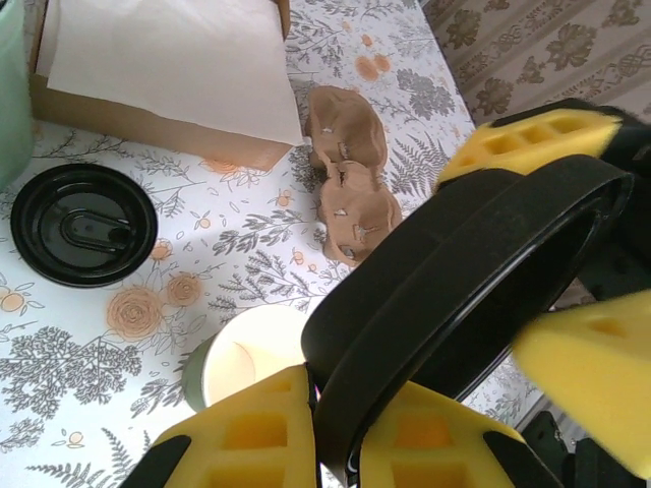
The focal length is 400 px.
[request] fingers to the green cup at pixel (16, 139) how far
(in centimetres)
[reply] ~28.4 cm
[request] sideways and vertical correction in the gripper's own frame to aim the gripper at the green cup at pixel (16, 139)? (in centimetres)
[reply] 20.8 cm to the left, then 2.1 cm up
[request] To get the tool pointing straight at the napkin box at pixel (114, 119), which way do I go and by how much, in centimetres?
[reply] 17.4 cm to the left, then 2.5 cm up
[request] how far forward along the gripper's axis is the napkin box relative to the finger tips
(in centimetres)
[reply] ~25.5 cm
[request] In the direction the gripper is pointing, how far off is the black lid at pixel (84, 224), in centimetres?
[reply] ~19.9 cm
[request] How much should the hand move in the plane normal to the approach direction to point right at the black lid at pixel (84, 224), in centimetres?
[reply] 18.4 cm to the left, then 4.2 cm down
